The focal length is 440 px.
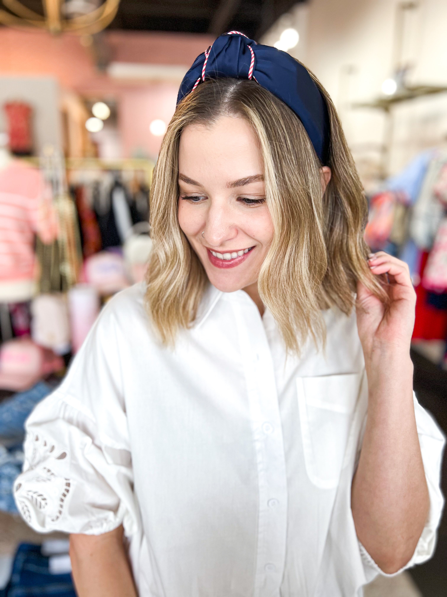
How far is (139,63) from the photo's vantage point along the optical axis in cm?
738

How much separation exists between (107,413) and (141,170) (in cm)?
327

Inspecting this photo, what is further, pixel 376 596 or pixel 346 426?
pixel 376 596

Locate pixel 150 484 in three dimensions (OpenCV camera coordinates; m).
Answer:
(-0.15, 0.37, 0.88)

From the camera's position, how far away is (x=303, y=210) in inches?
31.1

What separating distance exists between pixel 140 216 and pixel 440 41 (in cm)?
235

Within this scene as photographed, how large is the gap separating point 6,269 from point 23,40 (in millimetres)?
5786

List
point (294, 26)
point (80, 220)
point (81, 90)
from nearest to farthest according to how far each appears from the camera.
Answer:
1. point (80, 220)
2. point (294, 26)
3. point (81, 90)

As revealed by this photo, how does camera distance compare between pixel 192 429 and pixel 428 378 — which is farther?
pixel 428 378

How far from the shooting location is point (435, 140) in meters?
2.79

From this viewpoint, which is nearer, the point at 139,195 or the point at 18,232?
the point at 18,232

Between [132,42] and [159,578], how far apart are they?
8178 millimetres

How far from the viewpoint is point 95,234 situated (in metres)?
3.41

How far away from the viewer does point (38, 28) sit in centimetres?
334

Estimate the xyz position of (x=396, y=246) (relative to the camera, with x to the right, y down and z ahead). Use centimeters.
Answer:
(97, -29, 246)

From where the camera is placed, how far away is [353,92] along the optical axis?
415 cm

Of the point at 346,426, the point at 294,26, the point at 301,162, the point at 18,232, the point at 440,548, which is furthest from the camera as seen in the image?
the point at 294,26

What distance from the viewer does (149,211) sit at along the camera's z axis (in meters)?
0.93

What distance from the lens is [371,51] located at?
3.70 meters

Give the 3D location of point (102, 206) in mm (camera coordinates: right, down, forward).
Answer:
(-974, -741, 3545)

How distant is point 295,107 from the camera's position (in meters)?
0.76

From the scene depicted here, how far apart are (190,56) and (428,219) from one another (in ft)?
22.4

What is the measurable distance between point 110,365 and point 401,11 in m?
3.24
